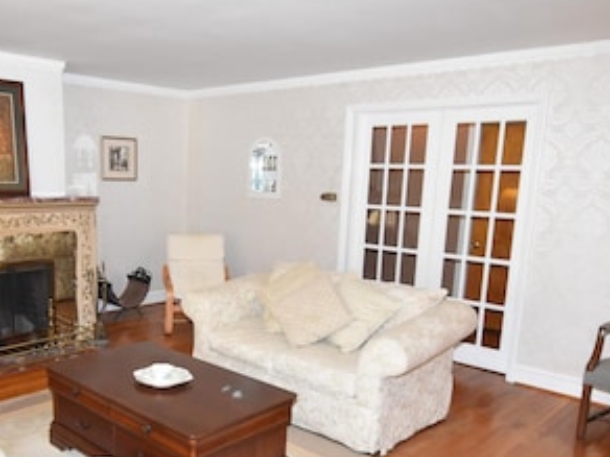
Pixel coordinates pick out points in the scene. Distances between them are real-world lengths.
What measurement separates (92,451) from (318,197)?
3514 mm

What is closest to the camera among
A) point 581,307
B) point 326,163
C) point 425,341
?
point 425,341

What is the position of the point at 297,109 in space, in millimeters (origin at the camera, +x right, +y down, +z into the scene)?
(-119, -1123, 5853)

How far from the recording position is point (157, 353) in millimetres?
3290

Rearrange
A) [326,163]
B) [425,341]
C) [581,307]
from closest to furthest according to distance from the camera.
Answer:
[425,341] < [581,307] < [326,163]

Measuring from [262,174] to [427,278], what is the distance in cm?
206

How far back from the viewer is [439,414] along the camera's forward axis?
3.80m

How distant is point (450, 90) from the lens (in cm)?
494

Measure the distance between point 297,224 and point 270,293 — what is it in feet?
6.35

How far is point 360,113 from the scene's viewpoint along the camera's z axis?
549 cm

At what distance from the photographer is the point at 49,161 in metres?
4.83

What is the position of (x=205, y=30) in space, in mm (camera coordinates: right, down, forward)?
(-661, -1247, 3817)

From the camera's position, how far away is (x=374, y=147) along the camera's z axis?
5480 mm

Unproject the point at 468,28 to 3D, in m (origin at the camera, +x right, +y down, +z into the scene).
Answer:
(0.95, -1.19, 3.88)

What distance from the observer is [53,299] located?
496cm

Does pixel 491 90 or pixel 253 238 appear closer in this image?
pixel 491 90

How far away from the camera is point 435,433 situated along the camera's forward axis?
3.66 m

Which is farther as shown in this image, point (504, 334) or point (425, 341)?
point (504, 334)

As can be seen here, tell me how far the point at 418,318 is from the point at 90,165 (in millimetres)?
3836

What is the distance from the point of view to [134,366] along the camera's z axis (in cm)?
304

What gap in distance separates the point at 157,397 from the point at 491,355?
10.3 ft

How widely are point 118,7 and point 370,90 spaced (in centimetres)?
262

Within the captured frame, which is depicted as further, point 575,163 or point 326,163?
point 326,163
